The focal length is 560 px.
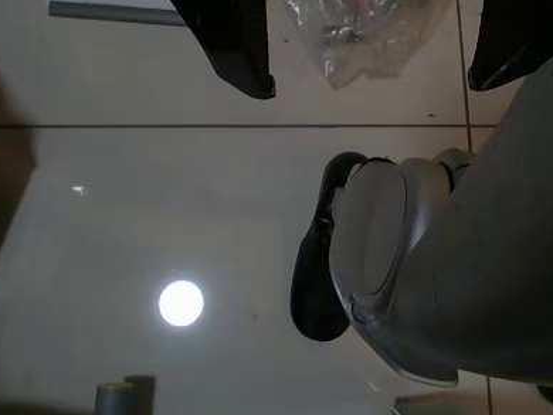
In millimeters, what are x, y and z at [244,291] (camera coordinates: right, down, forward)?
(-32, 85, 589)

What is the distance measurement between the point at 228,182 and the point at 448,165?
0.350 metres

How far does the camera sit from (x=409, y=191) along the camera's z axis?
10.33 inches

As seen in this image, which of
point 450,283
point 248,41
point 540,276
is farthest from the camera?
point 450,283

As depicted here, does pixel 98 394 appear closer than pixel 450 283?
No

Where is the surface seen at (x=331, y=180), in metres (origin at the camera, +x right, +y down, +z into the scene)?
(0.053, -0.026, 0.541)

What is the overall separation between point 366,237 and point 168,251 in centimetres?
33.6

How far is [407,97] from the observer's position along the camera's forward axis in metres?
0.592

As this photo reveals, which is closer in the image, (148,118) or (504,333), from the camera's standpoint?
(504,333)

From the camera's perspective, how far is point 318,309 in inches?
22.01

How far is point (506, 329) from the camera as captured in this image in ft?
0.543

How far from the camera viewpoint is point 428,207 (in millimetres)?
247

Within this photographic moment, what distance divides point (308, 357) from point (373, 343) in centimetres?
30.2

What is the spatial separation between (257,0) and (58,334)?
1.847ft

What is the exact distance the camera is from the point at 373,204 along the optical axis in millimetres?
302

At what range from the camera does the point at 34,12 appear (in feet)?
1.973

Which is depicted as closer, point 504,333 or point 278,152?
point 504,333

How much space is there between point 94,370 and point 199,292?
125 mm

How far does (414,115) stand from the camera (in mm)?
592

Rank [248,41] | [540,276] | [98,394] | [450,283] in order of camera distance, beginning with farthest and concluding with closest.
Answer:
[98,394] > [450,283] > [540,276] > [248,41]

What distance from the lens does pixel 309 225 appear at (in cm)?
59.1

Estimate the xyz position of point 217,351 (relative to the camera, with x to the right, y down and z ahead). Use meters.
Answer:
(-0.058, 0.144, 0.583)

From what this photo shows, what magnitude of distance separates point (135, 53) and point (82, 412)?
365 mm
